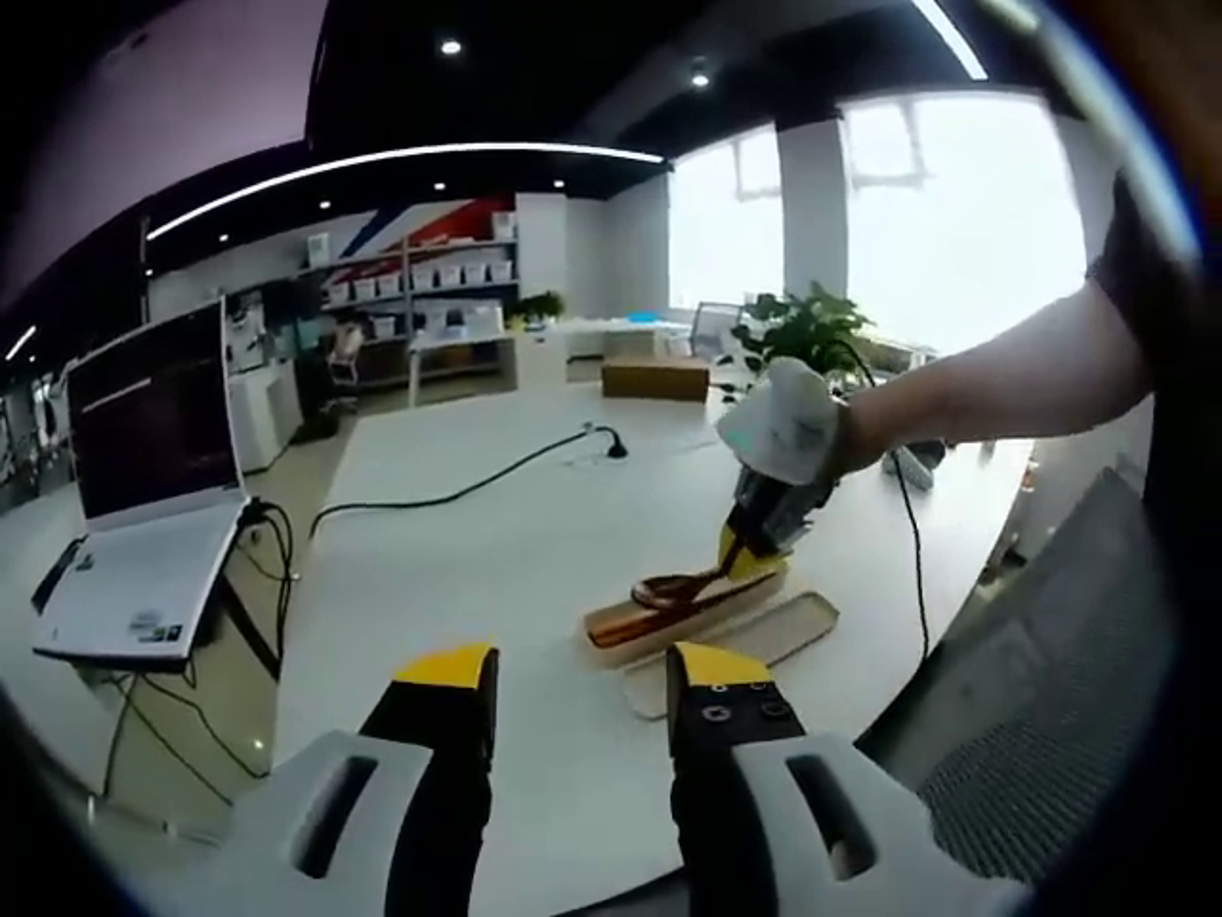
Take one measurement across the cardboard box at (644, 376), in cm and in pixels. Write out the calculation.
True span ≈ 30.1 cm
Edges: (602, 374), (708, 380)
Span in pixels = √((708 − 602)² + (380 − 374)²) = 106 px
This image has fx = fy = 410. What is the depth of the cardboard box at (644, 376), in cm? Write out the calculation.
Depth = focal length × true span / span in pixels = 410 × 30.1 / 106 = 116.4 cm
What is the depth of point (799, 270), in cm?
275.0
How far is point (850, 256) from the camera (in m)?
2.29
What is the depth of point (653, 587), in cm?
37.5
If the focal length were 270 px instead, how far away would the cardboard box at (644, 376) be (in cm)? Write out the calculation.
Depth = focal length × true span / span in pixels = 270 × 30.1 / 106 = 76.7 cm
